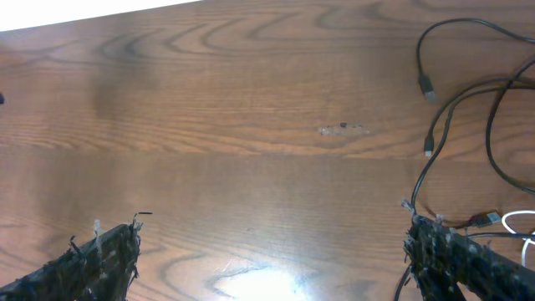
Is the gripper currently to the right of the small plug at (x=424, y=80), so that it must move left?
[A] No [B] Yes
[A] No

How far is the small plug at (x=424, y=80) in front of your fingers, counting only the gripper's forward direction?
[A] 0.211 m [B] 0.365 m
[B] 0.365 m

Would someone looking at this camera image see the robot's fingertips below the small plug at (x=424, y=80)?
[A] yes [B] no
[A] yes

